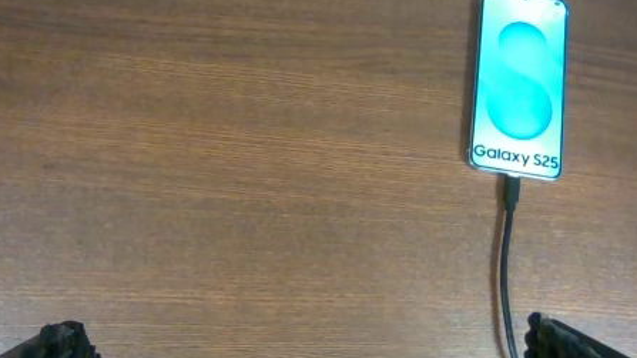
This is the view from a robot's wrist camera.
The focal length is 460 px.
Seen from the camera, the spot at <178, 264> lies at a depth of 0.299 meters.
The spot at <451, 294> sits 0.318 meters from the camera.
Going straight from the spot at <559, 176> to the spot at <451, 294> covers 0.119 meters.
distance from the spot at <302, 311> to the spot at <567, 2> is roughly 0.319 meters
The spot at <623, 290> and the spot at <232, 101> are 0.311 meters apart.
